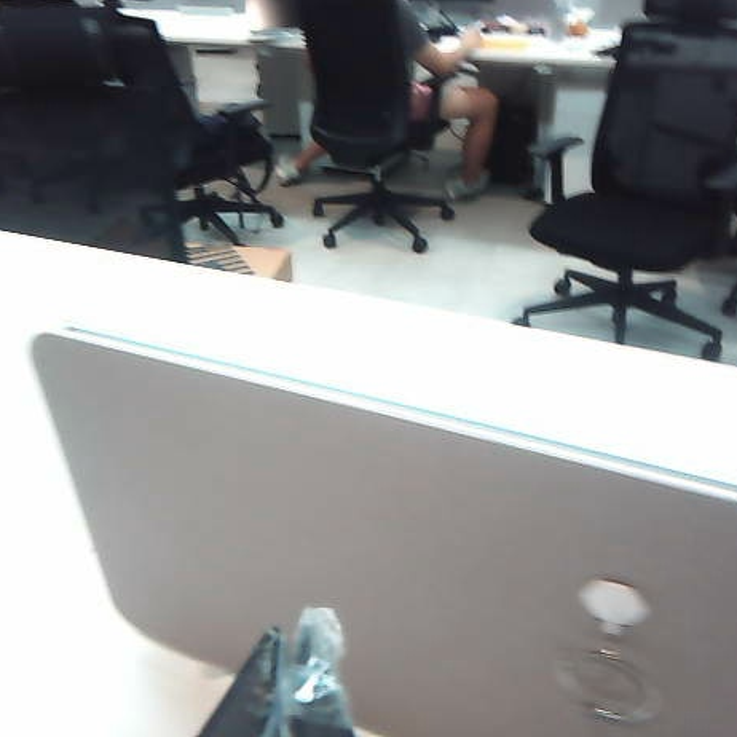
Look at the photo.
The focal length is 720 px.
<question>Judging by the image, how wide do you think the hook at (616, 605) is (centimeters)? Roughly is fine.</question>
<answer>I'd put it at 4 centimeters.</answer>
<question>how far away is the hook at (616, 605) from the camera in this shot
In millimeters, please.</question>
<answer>The hook at (616, 605) sits about 409 millimeters away.</answer>
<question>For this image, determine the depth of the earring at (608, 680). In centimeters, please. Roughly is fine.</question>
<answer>It's about 45 centimeters away.</answer>
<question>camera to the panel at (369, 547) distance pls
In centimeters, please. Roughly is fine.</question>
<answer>Approximately 47 centimeters.</answer>
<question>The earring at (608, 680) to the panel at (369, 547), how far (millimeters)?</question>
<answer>Straight line: 166 millimeters.</answer>
